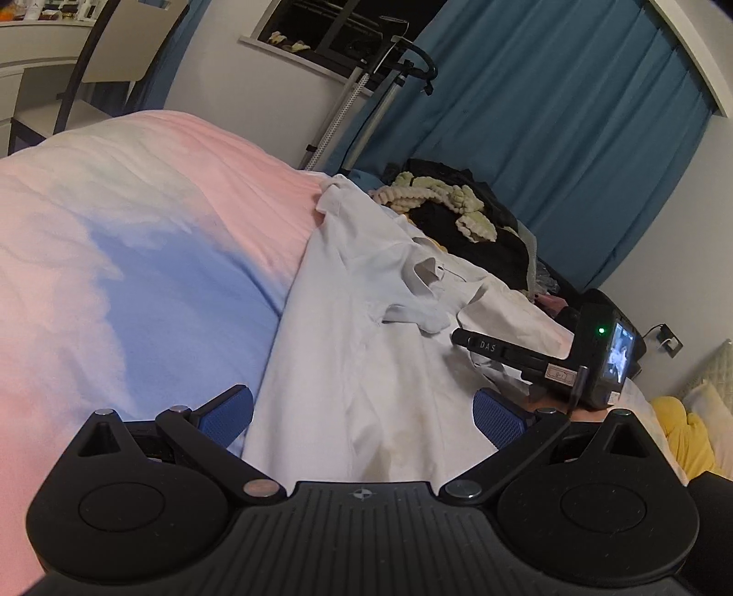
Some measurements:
Prompt: For the spot at pixel (102, 272) and the spot at pixel (594, 261), which is farther from the camera?
Response: The spot at pixel (594, 261).

Prompt: What is the distance between the camera and the spot at pixel (588, 229) (meters)?
Response: About 1.6 meters.

Prompt: How much distance separates the camera from the spot at pixel (210, 105) (meters)?
Response: About 1.3 meters.

Prompt: Which is closer to where the photo was taken from, the spot at pixel (571, 294) or the spot at pixel (506, 224)?
Response: The spot at pixel (506, 224).

Prompt: Length of the straight line joining the spot at pixel (588, 229) and the spot at pixel (210, 105) (meters)?
Response: About 2.1 meters.

Prompt: Judging from the image, how far is the spot at pixel (594, 261) from the spot at pixel (571, 294) (meters)?
Response: About 0.3 meters.

